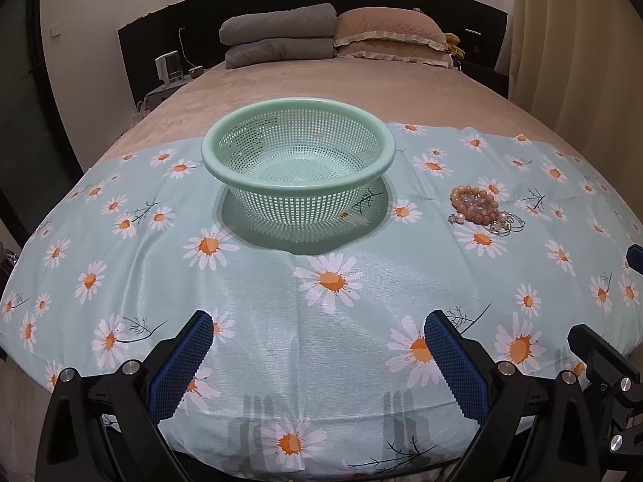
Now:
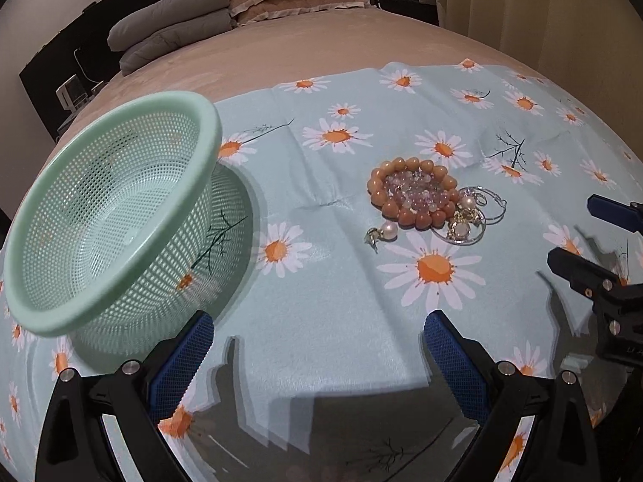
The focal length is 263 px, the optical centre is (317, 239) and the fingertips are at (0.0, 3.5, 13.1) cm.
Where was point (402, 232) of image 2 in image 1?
[466, 222]
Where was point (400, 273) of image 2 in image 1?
[465, 237]
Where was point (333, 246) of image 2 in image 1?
[433, 217]
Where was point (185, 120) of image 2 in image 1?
[360, 127]
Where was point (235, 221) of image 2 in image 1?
[376, 192]
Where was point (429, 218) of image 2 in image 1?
[481, 218]
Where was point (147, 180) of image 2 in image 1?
[303, 153]
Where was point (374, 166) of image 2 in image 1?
[454, 187]
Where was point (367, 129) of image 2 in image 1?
[451, 167]
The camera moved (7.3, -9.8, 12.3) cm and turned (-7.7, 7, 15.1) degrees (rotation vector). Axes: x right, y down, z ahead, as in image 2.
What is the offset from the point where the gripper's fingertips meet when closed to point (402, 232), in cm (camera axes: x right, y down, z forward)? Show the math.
Match in image 1: (466, 222)
Lens distortion: too large to triangulate
Depth by eye ≈ 17.0 cm
Right of the camera ≈ 5.7 cm
Down from the camera ≈ -0.5 cm
Offset = (right, down, depth) − fingertips = (5.7, -0.5, 17.0) − (0.0, 3.5, 13.1) = (5.7, -4.0, 3.9) cm
Would the fingertips close on that exact spot? no
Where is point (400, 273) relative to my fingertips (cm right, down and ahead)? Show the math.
Match in image 1: (465, 237)
Lens distortion: too large to triangulate
Depth by eye ≈ 15.1 cm
Right of the camera ≈ 5.0 cm
Down from the camera ≈ 2.0 cm
Offset = (right, down, depth) − fingertips = (5.0, 2.0, 15.1) − (0.0, 3.5, 13.1) = (5.0, -1.5, 2.0) cm
Would the fingertips close on that exact spot? no
